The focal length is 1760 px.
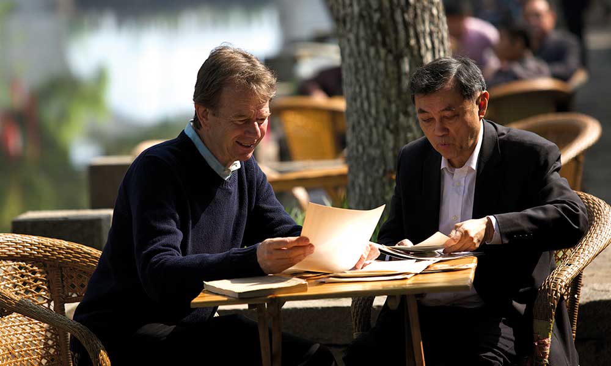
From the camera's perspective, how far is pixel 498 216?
18.5 ft

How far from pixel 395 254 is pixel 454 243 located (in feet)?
0.69

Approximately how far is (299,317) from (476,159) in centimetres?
190

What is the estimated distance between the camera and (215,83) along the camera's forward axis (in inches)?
219

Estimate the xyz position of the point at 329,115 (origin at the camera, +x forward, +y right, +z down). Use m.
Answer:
(17.17, 0.23, -0.66)

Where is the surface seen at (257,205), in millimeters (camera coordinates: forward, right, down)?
(6297, -172, 82)

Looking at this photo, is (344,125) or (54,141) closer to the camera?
(344,125)

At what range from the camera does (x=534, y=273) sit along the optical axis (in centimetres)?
593

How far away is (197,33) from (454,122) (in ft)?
110

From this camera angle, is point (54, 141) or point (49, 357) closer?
point (49, 357)

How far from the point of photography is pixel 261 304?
4.89 m

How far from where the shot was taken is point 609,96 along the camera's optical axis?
1037 inches

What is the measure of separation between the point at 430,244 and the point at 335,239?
0.51m

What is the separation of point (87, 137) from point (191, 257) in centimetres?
2927

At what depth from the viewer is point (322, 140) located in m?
17.5

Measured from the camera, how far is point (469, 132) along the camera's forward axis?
599 centimetres

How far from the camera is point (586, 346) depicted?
7.62m

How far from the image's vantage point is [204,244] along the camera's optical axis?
5758 mm

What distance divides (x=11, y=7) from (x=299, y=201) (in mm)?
26515

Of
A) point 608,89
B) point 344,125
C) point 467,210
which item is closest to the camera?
point 467,210

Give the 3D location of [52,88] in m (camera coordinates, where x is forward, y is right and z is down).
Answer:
(35.94, -5.16, -1.93)

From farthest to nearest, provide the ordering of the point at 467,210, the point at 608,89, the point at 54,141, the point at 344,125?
the point at 54,141
the point at 608,89
the point at 344,125
the point at 467,210

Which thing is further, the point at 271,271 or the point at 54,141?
the point at 54,141
